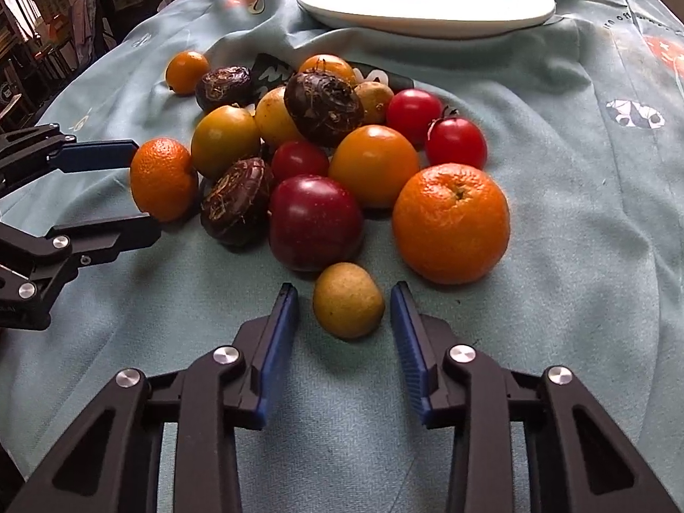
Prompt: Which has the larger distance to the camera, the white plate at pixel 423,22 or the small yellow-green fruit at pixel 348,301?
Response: The white plate, it's more distant.

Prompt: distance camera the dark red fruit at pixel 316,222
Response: Its depth is about 4.7 inches.

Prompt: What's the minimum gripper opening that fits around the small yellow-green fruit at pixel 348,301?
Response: It measures about 1.0 inches.

